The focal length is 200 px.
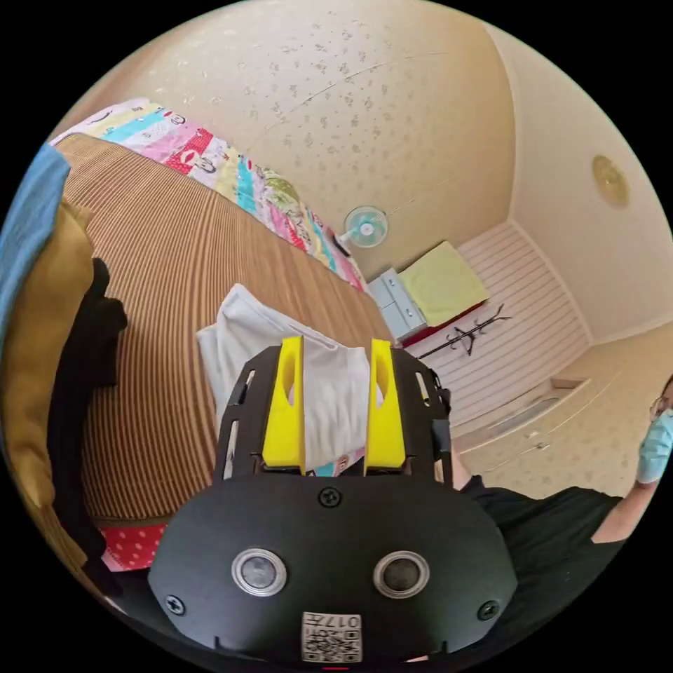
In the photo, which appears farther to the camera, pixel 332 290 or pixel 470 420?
pixel 470 420

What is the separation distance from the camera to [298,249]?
89.0 cm

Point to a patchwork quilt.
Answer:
[246,182]

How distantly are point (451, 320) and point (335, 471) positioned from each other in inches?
110.28

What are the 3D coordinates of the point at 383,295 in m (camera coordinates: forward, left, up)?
(2.689, -0.636, 0.687)

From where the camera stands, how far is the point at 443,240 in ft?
8.038

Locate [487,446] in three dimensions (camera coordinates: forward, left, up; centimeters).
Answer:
(136.8, -137.6, -94.4)

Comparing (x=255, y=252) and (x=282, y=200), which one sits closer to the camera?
(x=255, y=252)

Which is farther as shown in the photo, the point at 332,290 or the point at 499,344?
the point at 499,344

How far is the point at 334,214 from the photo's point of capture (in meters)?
1.621

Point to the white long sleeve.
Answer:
(259, 327)

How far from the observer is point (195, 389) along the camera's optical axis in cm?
25.5

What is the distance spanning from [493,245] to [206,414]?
3.808 metres

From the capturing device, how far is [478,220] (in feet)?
7.113

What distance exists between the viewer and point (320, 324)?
0.697 meters

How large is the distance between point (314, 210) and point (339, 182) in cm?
33.3

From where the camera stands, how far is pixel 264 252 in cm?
61.4

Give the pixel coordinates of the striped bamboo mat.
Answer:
(176,281)

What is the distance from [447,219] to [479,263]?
953 millimetres

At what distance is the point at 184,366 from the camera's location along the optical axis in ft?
0.834

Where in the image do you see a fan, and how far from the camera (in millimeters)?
(365, 226), 1497 millimeters
